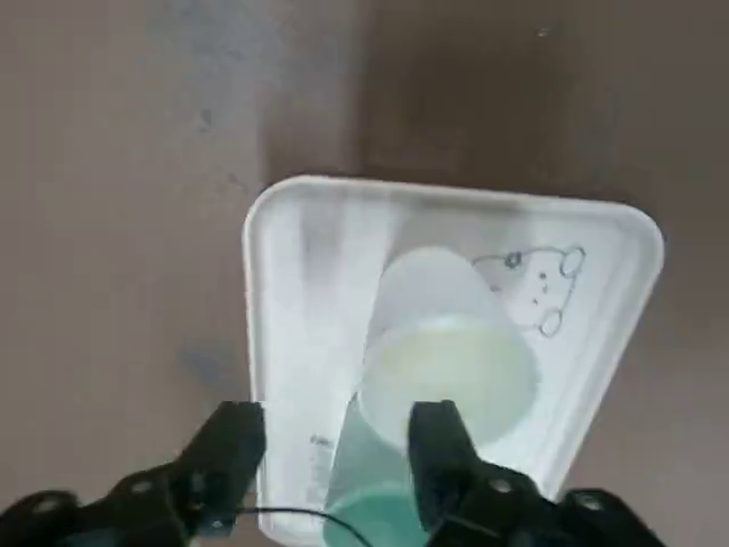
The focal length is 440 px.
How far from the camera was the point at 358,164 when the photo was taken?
220 millimetres

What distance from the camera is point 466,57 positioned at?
0.645 ft

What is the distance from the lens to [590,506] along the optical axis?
0.089 m

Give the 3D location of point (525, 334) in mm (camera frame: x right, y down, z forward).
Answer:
(96, 34, 268)

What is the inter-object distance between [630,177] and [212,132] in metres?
0.210

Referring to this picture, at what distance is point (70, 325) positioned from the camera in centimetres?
26.7

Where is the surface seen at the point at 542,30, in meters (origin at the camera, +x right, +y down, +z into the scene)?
(0.076, -0.109, 0.191)

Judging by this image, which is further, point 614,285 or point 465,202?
point 614,285

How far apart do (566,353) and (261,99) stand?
0.751ft

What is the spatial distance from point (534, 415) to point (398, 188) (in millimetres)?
189

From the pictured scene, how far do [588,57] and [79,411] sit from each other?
0.370m

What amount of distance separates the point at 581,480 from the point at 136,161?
370mm

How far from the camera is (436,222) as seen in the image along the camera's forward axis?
233 millimetres

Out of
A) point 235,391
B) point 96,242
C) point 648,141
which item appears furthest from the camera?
point 235,391

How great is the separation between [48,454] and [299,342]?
22.1 cm

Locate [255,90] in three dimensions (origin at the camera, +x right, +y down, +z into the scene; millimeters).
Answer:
(-52, -87, 203)

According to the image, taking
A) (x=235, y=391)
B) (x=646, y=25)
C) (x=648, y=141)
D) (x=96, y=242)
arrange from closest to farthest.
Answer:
1. (x=646, y=25)
2. (x=648, y=141)
3. (x=96, y=242)
4. (x=235, y=391)

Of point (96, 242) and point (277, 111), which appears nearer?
point (277, 111)

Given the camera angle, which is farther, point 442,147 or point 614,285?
point 614,285

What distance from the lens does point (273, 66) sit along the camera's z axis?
198mm

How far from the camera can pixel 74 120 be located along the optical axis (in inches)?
8.26

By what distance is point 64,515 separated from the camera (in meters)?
0.084

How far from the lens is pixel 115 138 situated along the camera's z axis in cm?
21.4
